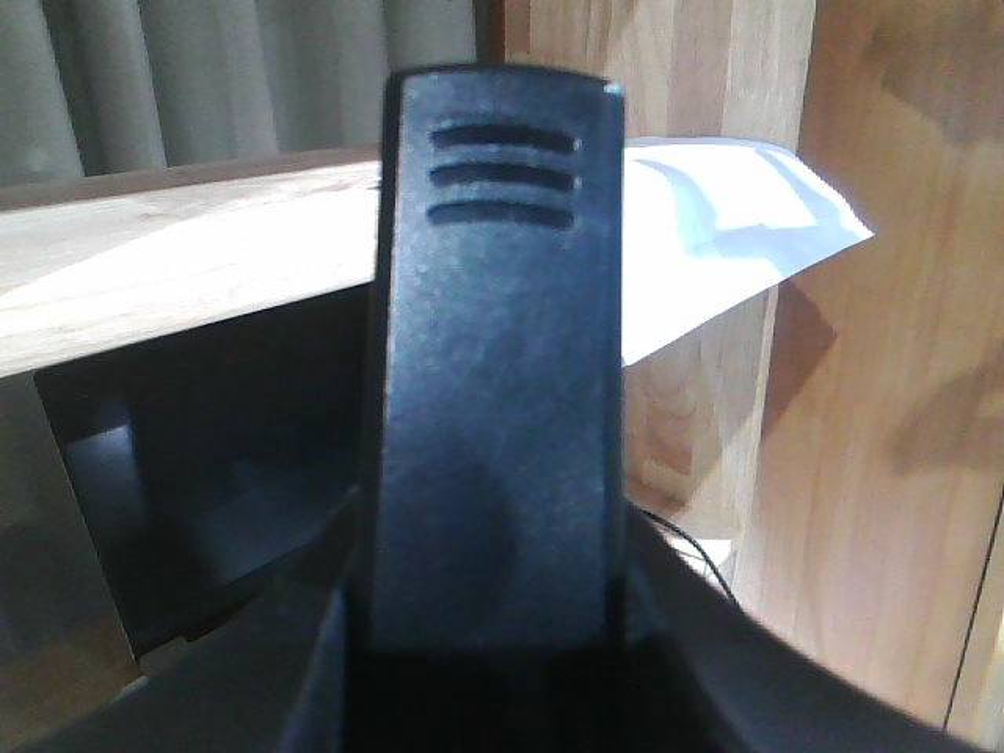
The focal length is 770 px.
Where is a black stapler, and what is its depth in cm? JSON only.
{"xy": [494, 314], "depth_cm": 9.1}
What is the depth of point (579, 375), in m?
0.091
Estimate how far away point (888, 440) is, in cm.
69.1
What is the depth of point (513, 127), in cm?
9.2
